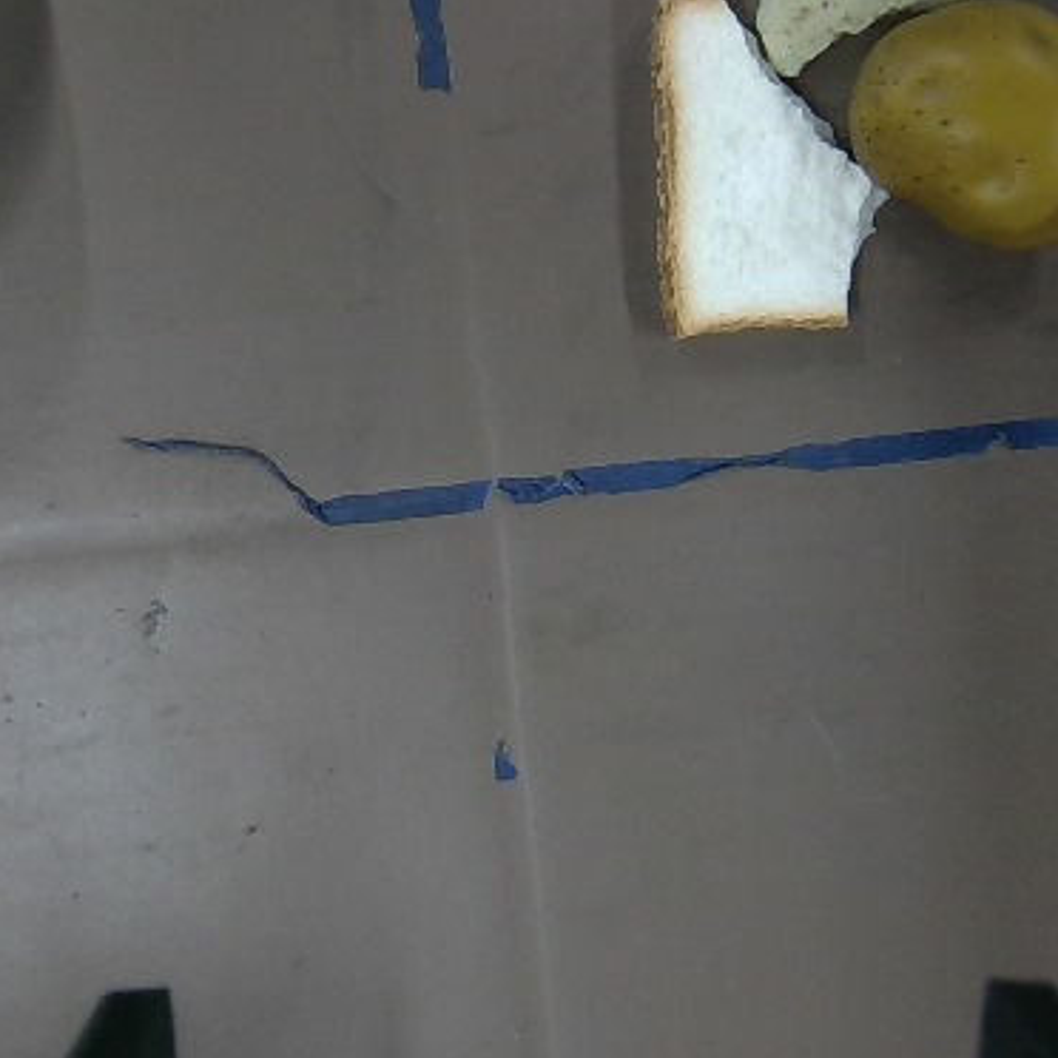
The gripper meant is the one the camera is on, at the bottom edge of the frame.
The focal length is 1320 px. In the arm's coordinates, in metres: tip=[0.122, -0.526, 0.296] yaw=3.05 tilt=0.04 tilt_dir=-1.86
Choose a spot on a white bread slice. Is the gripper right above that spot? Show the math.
White bread slice: pixel (769, 206)
Spot straight below the gripper: (505, 647)
Error right in the picture ≈ 0.087 m
Error up in the picture ≈ 0.145 m
Picture right, in the arm's axes = (cos(yaw), sin(yaw)) = (cos(3.05), sin(3.05)) = (-0.996, 0.091)
Picture up, in the arm's axes = (-sin(yaw), cos(yaw)) = (-0.091, -0.996)
Move = error right × picture right + error up × picture up = 0.087 × (-0.996, 0.091) + 0.145 × (-0.091, -0.996) = (-0.100, -0.137) m
Target = tip + move = (0.122, -0.526) + (-0.100, -0.137) = (0.022, -0.663) m
Distance to move = √((-0.100)² + (-0.137)²) = 0.170 m
Lined up (within 0.02 m)? 0.170 ≥ 0.02, so no
